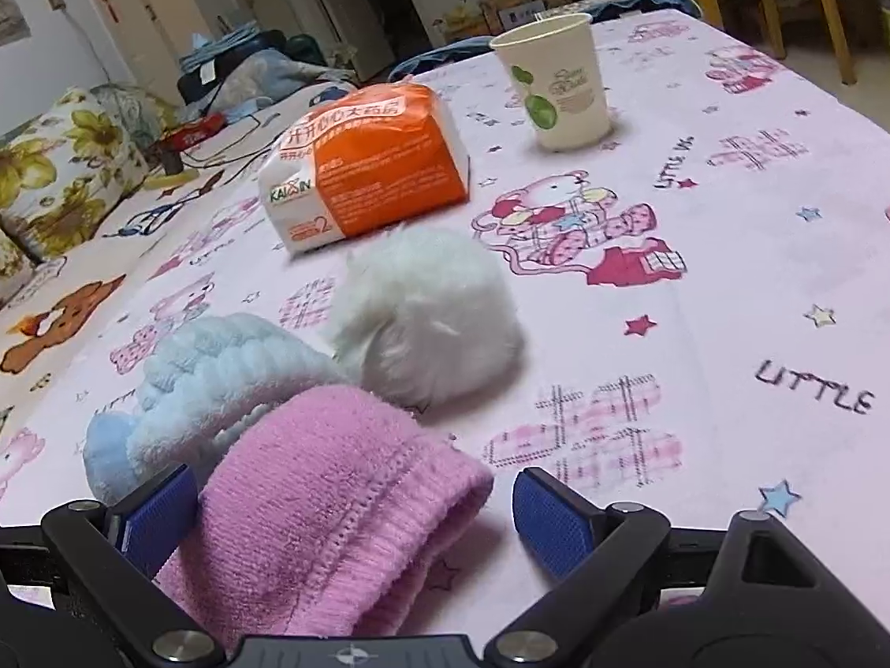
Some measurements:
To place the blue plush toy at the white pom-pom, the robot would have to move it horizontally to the right in the image.
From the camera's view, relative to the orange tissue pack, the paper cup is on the right.
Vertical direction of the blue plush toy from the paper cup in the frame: down
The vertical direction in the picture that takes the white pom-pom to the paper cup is up.
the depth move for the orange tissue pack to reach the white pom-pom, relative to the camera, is closer
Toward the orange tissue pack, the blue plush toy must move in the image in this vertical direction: up.
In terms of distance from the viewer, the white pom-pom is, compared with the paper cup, closer.
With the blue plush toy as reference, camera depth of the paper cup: farther.
